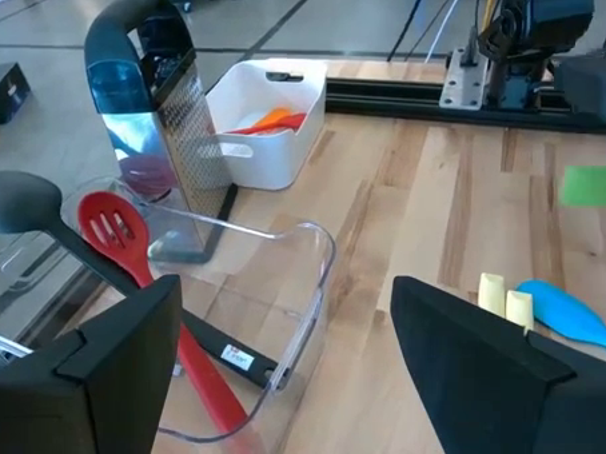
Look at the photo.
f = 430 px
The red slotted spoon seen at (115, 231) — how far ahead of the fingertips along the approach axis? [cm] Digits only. 26.7
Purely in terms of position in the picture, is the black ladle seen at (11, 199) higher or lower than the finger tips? Higher.
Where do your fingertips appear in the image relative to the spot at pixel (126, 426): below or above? Above.
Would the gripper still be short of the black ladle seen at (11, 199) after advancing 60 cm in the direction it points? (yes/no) No.
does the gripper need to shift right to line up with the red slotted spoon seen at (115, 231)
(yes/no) No.
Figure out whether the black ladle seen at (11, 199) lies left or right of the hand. left
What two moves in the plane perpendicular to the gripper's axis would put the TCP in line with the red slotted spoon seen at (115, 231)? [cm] left 13.1; down 9.0
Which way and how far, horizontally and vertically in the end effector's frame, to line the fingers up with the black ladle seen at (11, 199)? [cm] left 22.2; down 6.0
